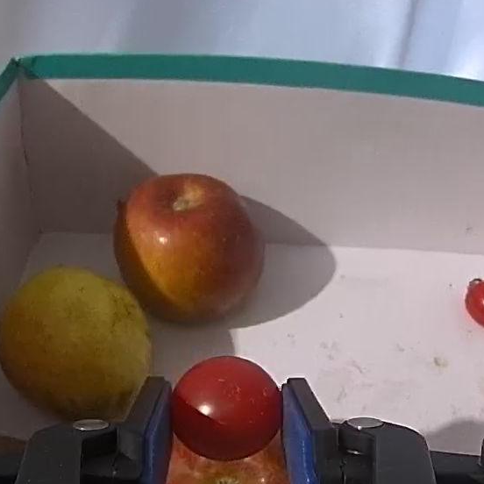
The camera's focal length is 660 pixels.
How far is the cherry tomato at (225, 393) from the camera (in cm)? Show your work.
Real span ~ 2.4 cm
Opposite edges: (225, 355), (225, 459)
Span in pixels = 459 - 355 = 104 px
Depth = focal length * real span / span in pixels = 660 * 2.4 / 104 = 15.2 cm
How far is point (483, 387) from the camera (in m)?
0.290
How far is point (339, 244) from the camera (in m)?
0.354
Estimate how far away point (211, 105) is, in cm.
29.9
